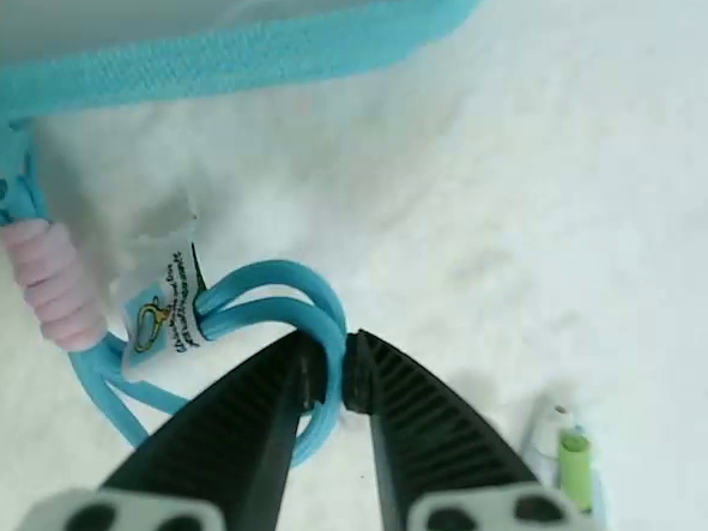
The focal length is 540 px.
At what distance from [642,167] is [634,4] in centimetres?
4.3

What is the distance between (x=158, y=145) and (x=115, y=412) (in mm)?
76

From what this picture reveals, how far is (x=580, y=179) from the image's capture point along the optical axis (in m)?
0.152

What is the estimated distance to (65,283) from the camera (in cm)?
14.1

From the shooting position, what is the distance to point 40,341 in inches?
6.33

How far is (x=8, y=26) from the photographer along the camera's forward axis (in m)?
0.130

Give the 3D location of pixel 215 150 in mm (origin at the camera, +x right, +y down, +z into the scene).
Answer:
(-37, -30, 144)

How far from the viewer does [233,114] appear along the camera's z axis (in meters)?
0.141

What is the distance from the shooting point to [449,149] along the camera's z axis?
0.148m

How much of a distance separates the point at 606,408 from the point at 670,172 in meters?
0.081

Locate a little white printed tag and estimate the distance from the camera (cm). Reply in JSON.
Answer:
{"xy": [163, 312], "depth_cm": 13.6}

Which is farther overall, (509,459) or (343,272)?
(343,272)

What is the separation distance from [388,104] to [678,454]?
0.161 meters

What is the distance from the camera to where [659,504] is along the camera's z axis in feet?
0.653

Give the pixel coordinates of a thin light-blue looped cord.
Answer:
(259, 289)

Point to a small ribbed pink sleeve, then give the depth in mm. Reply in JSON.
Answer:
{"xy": [61, 290], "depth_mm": 141}

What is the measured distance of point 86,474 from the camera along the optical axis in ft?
0.584

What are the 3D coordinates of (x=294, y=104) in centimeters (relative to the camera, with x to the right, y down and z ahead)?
(-1.6, -4.2, 14.1)

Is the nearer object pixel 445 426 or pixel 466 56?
pixel 445 426

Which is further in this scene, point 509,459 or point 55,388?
point 55,388
